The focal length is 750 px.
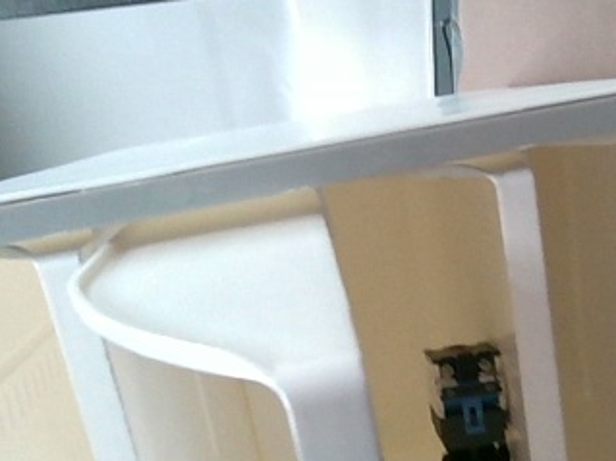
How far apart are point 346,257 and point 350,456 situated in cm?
22.1

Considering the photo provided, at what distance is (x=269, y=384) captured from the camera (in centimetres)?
12.5

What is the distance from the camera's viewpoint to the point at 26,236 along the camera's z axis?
0.711ft

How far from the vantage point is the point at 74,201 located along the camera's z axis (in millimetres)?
213

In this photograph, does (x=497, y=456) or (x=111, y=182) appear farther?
(x=497, y=456)

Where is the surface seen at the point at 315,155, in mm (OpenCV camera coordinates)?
(3, -21, 211)

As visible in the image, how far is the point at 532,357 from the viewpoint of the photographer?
0.759 feet

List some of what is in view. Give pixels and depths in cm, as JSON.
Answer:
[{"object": "drawer handle", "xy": [335, 400], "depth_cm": 12.1}, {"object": "button", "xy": [470, 440], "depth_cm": 30.8}]

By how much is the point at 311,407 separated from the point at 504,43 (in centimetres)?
45.8

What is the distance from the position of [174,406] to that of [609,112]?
0.16 meters

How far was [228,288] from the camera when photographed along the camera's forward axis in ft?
0.55

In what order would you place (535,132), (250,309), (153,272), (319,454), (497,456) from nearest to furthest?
(319,454)
(250,309)
(153,272)
(535,132)
(497,456)

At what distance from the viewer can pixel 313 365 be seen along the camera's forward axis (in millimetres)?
123

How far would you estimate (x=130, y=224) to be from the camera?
8.54 inches

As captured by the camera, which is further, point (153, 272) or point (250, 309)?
point (153, 272)

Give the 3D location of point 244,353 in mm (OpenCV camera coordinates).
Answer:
(-11, 21, 132)

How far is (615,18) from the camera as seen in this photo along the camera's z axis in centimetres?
34.0

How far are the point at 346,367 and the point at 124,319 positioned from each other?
55 millimetres
